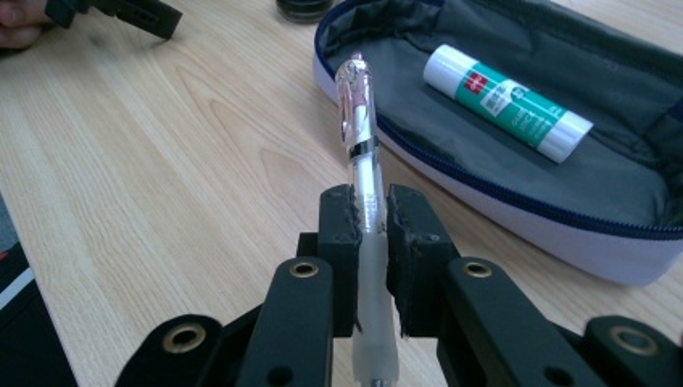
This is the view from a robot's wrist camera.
The photo places the point at [556, 253] at a depth of 15.7 cm.
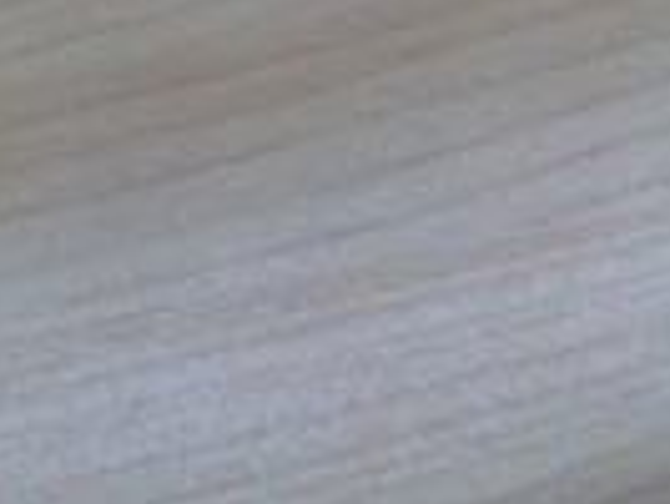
The photo places the point at [289, 400] at a depth of 9.8 cm.
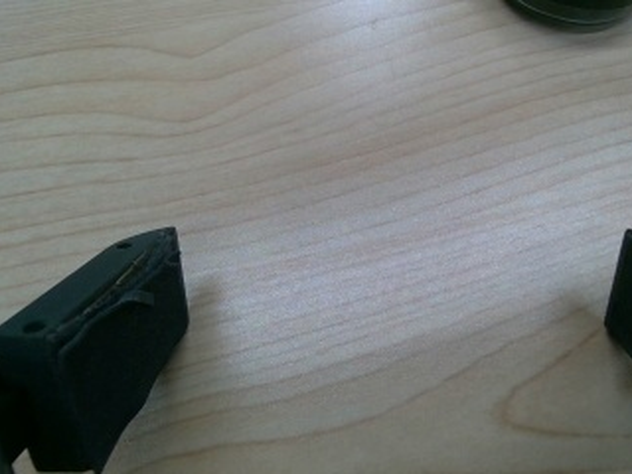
The photo places the point at [230, 330] at a depth of 9.7 cm.
